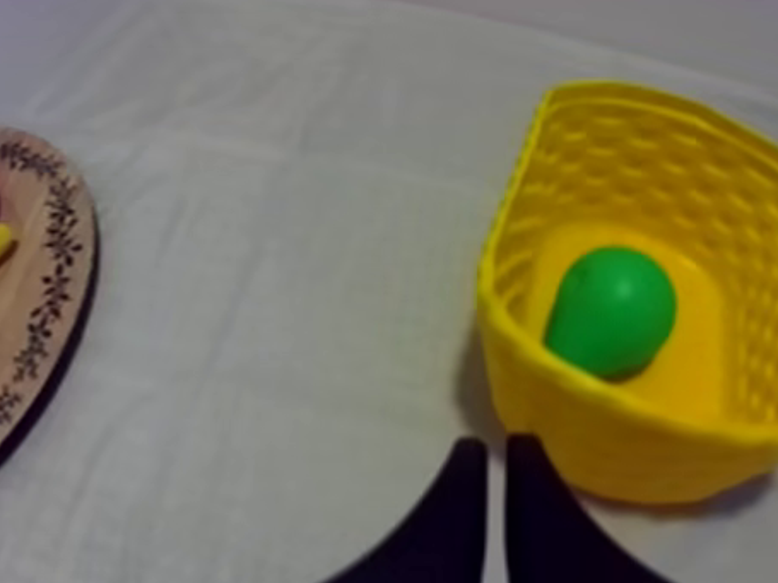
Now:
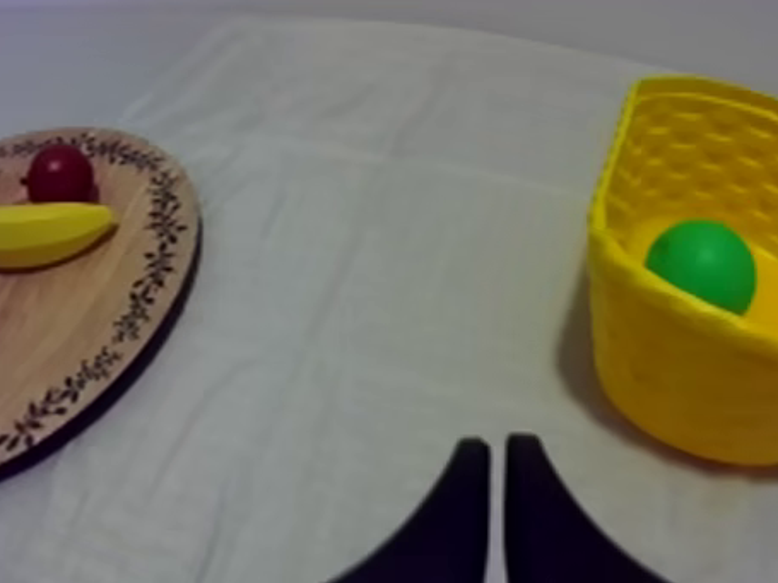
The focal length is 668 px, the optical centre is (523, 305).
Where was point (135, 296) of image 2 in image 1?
[33, 328]
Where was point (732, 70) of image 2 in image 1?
[669, 47]
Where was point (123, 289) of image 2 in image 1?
[22, 319]
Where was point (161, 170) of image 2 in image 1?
[60, 177]
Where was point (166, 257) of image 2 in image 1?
[62, 282]
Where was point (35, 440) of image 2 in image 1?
out of view
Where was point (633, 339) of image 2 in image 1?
[525, 395]
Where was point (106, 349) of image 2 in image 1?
[7, 389]
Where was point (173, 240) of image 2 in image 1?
[69, 261]
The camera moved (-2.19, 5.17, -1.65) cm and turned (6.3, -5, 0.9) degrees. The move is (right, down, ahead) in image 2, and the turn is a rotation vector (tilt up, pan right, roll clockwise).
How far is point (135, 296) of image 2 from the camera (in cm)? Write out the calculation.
Match in image 1: (33, 328)
Lens distortion: too large to triangulate
Estimated depth: about 31.0 cm
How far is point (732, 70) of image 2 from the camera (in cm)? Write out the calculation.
Match in image 1: (669, 47)
Lens distortion: too large to triangulate
Estimated depth: about 60.6 cm
